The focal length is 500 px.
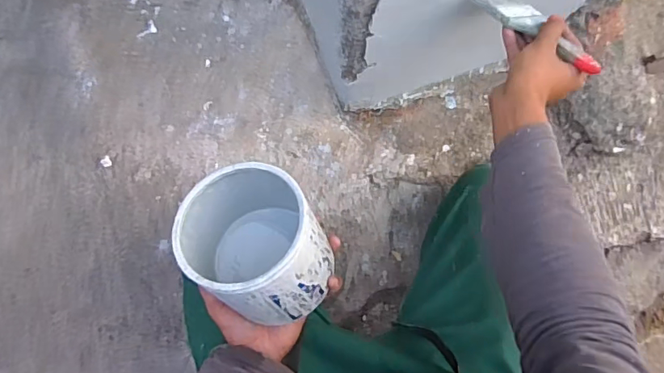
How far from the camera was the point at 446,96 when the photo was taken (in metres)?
0.822

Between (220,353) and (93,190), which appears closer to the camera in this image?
(220,353)

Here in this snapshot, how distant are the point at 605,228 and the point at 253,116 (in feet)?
1.972

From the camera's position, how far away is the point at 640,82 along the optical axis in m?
0.780

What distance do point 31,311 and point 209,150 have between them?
0.368 m

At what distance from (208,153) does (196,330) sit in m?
0.311

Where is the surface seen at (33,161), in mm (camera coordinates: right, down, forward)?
(-482, -40, 815)

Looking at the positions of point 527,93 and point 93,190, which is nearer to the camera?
point 527,93

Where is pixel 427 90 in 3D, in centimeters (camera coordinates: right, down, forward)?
(15.6, -15.6, 82.2)

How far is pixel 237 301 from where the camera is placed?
45.3 centimetres

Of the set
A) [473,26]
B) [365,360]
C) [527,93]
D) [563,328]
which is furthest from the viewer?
[473,26]

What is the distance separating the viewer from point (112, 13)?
0.849 meters

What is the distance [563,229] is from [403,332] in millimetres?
246

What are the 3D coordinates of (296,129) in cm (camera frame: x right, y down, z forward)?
(-5.7, -9.2, 81.7)

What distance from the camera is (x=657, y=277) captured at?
0.866 meters

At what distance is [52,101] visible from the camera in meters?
0.821

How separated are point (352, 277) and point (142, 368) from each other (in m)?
0.350

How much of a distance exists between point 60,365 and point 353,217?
49.9cm

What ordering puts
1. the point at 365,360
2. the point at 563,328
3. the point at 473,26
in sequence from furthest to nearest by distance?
1. the point at 473,26
2. the point at 365,360
3. the point at 563,328

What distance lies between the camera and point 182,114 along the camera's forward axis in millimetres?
832

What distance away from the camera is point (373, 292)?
806mm

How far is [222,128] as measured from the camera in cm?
82.6
